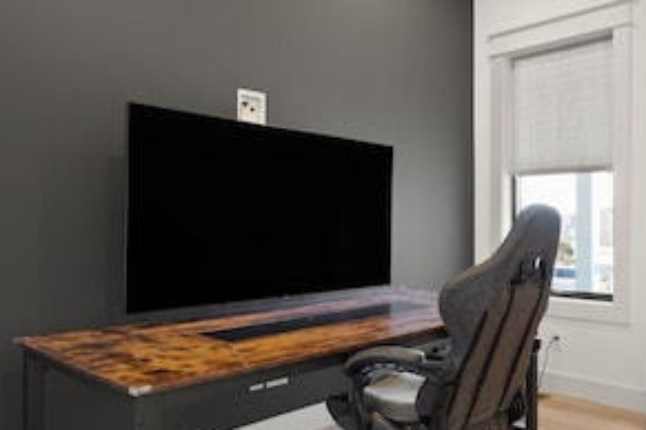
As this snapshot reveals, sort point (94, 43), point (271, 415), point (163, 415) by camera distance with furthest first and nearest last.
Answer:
point (271, 415)
point (94, 43)
point (163, 415)

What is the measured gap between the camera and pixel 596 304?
3328 mm

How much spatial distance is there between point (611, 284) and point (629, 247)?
313mm

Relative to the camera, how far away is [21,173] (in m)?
2.46

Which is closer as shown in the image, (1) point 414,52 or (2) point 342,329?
(2) point 342,329

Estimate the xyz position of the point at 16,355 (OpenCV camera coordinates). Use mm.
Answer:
(-1065, 524, 2433)

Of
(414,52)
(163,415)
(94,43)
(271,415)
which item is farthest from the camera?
(414,52)

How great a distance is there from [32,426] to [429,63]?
295cm

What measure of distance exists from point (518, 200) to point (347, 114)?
4.99ft

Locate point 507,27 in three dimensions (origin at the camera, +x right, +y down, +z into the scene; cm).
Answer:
(136, -136, 388)

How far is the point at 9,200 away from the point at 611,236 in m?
3.11

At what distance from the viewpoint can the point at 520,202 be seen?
401 cm

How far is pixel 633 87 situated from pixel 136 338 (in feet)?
9.70

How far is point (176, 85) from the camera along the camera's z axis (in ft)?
9.24

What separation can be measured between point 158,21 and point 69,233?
1.00m

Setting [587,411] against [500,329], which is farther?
[587,411]

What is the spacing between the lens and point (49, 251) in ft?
8.25

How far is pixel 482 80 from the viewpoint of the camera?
4.09m

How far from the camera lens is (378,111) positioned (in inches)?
140

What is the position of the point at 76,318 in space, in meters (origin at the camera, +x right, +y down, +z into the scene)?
(-0.92, 0.42, 2.58)

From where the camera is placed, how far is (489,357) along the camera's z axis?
170 cm

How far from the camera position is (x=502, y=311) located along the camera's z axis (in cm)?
165
